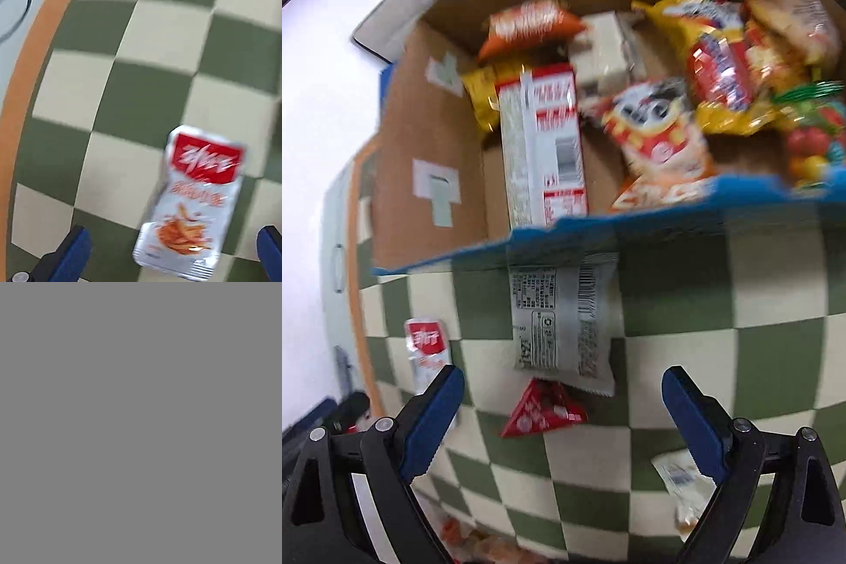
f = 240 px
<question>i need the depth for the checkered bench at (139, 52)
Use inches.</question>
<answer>8.7 inches</answer>
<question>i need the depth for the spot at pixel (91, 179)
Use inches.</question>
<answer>8.6 inches</answer>
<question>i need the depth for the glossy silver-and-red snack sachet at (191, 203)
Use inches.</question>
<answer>7.7 inches</answer>
